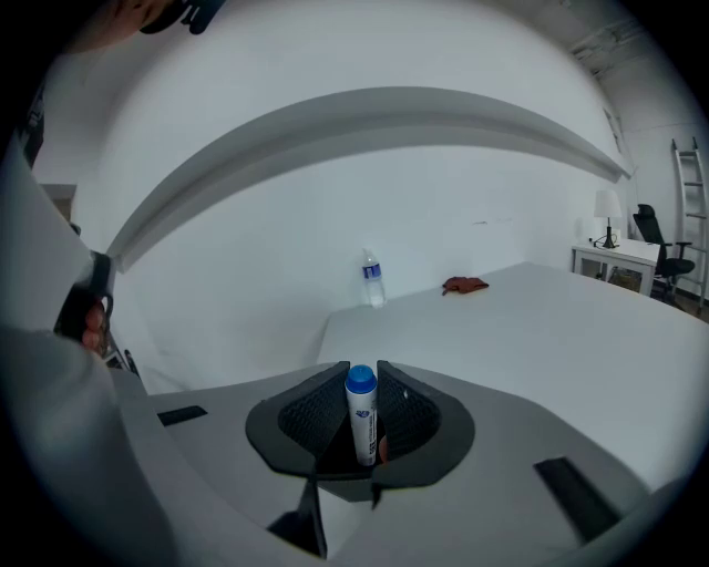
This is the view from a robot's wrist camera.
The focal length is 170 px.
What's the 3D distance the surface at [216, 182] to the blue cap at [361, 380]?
I get 33.5 inches.
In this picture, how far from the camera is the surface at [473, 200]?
The camera is 21.6 inches from the surface at [473, 200].
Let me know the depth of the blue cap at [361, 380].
Roughly 3.6 inches from the viewpoint.
